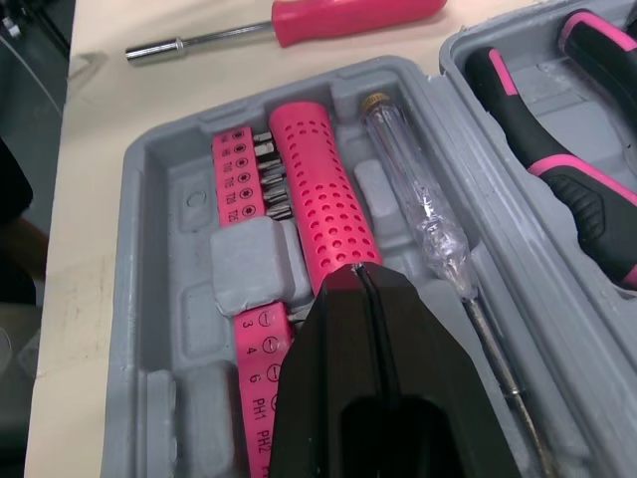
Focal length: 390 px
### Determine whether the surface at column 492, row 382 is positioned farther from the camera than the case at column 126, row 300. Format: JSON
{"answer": false}

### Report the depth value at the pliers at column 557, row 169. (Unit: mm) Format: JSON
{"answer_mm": 116}

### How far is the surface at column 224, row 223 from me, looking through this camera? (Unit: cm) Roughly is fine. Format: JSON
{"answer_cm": 13}

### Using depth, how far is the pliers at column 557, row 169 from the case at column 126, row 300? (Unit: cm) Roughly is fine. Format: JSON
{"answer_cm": 14}

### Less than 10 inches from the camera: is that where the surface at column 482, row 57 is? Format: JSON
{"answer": true}

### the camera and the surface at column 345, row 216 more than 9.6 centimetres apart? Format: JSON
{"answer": true}

